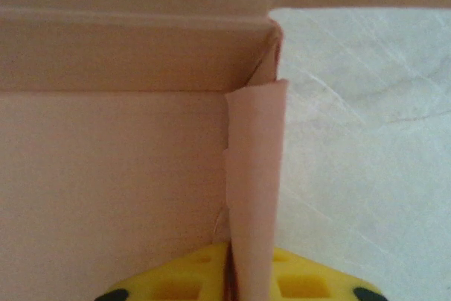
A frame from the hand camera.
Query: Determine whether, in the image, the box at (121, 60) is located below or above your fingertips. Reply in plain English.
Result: The box at (121, 60) appears above the fingertips in the image.
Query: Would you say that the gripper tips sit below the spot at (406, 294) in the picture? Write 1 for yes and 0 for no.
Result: 0.
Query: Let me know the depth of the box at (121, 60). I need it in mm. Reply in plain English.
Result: The range from the camera to the box is 73 millimeters.
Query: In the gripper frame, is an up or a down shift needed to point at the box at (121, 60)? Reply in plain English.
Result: In the gripper's own frame, pointing straight at the box at (121, 60) requires the gripper to move up.
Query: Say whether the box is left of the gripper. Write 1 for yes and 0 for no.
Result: 1
